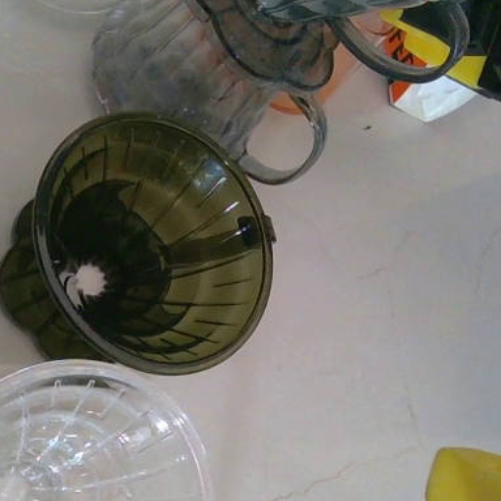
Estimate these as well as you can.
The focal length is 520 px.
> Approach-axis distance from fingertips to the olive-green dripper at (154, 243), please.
Approximately 7 inches
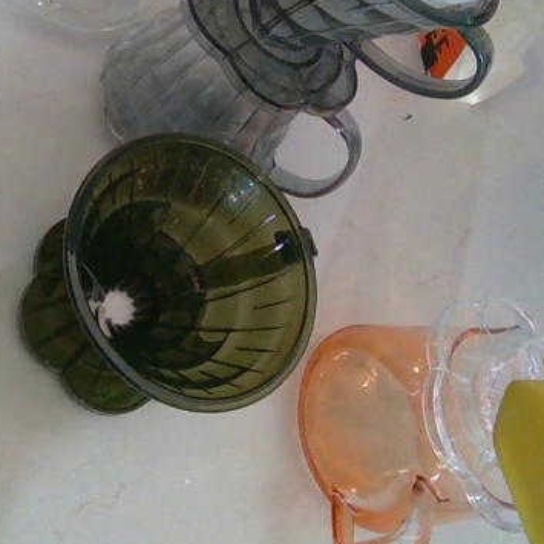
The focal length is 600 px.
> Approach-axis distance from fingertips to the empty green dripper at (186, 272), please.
Approximately 6 inches
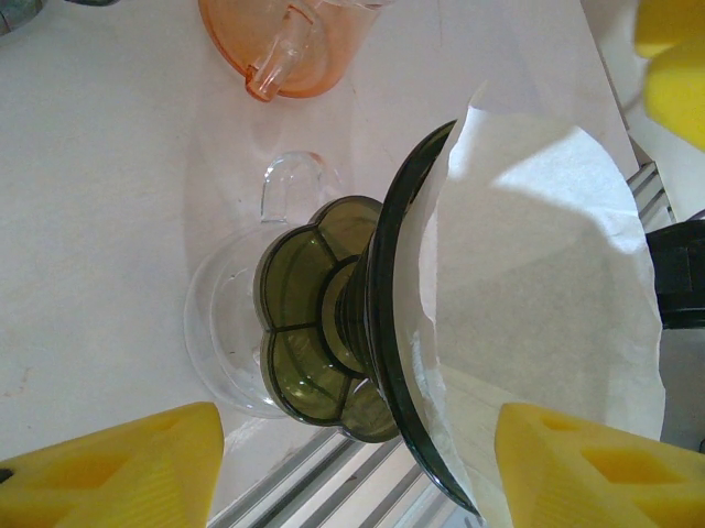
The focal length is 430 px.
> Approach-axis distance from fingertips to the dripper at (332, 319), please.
Approximately 3 inches
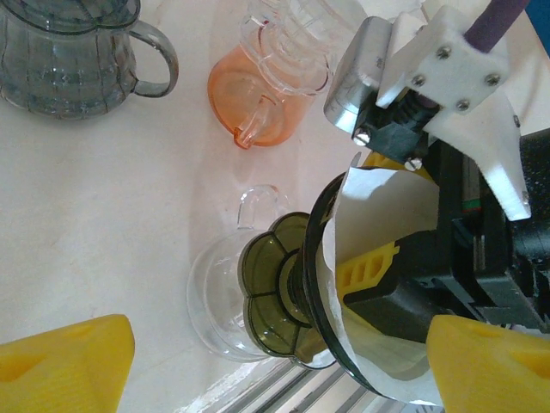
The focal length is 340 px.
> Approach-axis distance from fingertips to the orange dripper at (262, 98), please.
Approximately 9 inches
